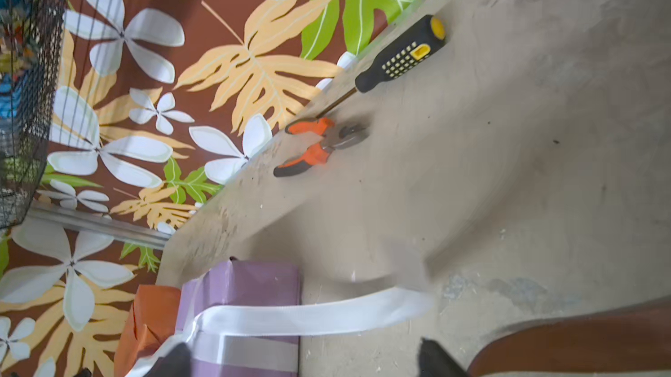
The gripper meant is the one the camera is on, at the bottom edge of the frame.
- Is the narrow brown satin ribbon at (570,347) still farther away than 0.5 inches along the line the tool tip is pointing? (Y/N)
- Y
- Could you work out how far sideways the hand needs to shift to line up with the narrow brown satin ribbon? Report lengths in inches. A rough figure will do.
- 5 inches to the right
